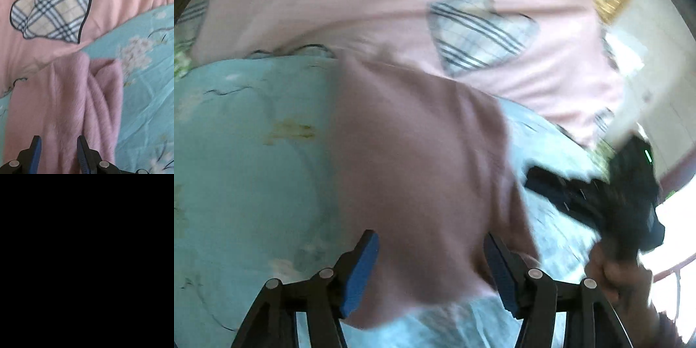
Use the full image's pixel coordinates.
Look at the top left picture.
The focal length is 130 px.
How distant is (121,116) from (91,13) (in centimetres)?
20.6

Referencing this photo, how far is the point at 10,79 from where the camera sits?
1.270 feet

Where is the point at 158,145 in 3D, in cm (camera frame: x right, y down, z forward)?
(9.1, 6.5, 13.3)

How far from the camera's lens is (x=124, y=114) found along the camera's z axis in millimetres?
177

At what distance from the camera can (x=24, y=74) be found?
377 millimetres

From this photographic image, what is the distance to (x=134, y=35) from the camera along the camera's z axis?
0.21m

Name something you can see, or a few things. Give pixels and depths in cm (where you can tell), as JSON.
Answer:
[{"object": "plaid heart", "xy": [53, 9], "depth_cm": 23.2}, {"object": "pink knit garment", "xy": [70, 127]}]

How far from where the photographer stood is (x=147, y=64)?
0.18 m

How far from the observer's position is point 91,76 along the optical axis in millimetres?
209

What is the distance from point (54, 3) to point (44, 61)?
0.16 metres

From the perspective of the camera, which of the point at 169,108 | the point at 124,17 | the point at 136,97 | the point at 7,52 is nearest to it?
the point at 169,108

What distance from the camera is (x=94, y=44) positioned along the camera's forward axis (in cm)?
26.8

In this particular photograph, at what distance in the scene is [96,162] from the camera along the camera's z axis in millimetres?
76

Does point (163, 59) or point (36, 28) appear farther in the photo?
point (36, 28)

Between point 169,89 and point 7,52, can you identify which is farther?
point 7,52

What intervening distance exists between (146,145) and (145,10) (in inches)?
9.56

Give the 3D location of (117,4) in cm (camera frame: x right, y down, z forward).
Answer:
(6.9, -16.6, 22.2)

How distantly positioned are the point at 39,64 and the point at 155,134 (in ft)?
1.06
